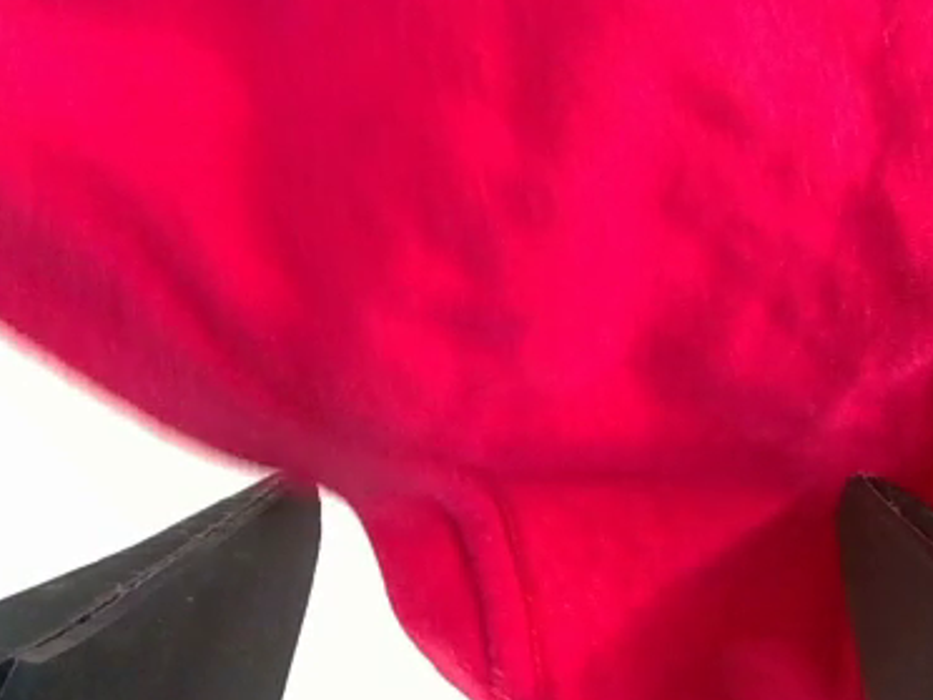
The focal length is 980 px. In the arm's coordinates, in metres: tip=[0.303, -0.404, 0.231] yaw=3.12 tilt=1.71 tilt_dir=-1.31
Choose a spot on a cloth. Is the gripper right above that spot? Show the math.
Cloth: at (573, 164)
Where the gripper would land: (572, 493)
Gap right in the image ≈ -0.046 m
Gap up in the image ≈ 0.001 m
Image right, in the arm's axes = (cos(yaw), sin(yaw)) = (cos(3.12), sin(3.12)) = (-1.000, 0.022)
Image up, in the arm's axes = (-sin(yaw), cos(yaw)) = (-0.022, -1.000)
Move = gap right · image right + gap up · image up = -0.046 · (-1.000, 0.022) + 0.001 · (-0.022, -1.000) = (0.046, -0.002) m
Target = tip + move = (0.303, -0.404) + (0.046, -0.002) = (0.349, -0.406) m
Distance to move = √(0.046² + (-0.002)²) = 0.046 m
Lined up (within 0.02 m)? 0.046 ≥ 0.02, so no
